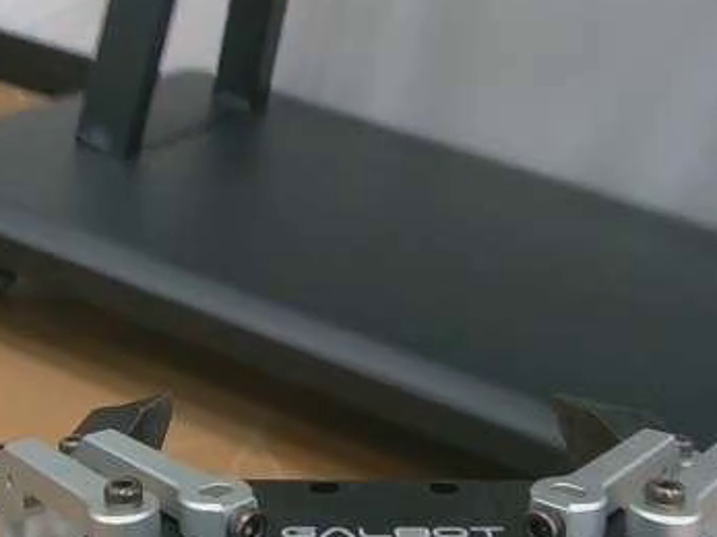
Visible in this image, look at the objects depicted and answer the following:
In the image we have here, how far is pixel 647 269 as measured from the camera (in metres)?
0.585

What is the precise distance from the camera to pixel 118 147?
527mm

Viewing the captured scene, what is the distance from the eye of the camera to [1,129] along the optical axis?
0.526 meters

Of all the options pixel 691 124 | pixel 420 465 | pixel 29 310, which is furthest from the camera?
pixel 691 124

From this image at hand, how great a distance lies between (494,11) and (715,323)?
14.85 inches

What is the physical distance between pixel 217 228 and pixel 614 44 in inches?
17.95

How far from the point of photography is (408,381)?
1.256 feet

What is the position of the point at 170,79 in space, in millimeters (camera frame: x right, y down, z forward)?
(-175, -176, 741)

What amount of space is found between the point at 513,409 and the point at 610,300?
0.553 ft

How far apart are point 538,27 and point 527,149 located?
11.6cm

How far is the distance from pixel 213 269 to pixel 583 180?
48.4cm

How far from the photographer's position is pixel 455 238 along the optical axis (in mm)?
547

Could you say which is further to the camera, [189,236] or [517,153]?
[517,153]

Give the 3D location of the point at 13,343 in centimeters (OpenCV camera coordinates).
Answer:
(-20.1, 4.4, 46.7)

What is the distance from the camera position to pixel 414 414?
384mm

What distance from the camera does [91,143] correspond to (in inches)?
20.90

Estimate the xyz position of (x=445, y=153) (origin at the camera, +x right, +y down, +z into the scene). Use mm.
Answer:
(78, -104, 734)

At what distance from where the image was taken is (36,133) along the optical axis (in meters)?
0.534

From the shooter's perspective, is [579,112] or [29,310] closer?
[29,310]

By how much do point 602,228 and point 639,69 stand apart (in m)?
0.192

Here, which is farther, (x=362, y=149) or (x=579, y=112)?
(x=579, y=112)

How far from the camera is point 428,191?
2.059ft

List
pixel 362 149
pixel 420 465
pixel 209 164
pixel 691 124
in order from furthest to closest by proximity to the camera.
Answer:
pixel 691 124 > pixel 362 149 > pixel 209 164 > pixel 420 465
